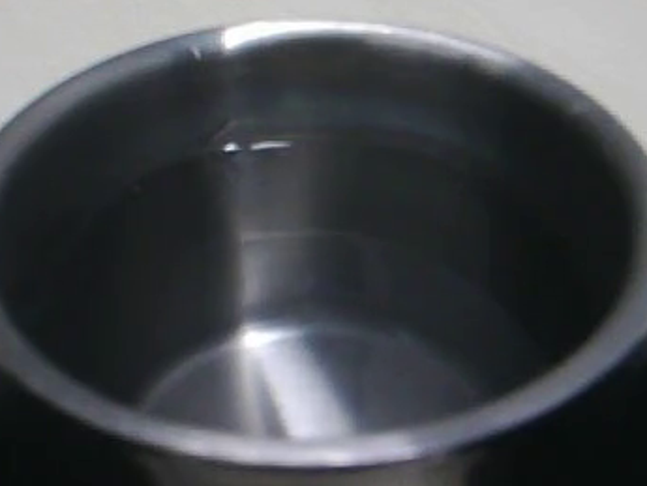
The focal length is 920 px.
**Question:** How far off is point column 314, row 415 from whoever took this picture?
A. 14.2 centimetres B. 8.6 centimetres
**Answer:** A

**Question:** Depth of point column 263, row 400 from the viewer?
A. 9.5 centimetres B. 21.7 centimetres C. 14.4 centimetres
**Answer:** C

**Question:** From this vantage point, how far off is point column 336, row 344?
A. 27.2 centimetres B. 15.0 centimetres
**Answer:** B

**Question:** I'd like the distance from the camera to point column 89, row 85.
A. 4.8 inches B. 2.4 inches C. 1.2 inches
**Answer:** A

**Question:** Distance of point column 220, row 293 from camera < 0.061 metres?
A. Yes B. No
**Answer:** B

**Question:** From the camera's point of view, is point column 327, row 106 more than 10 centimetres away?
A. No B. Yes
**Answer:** B

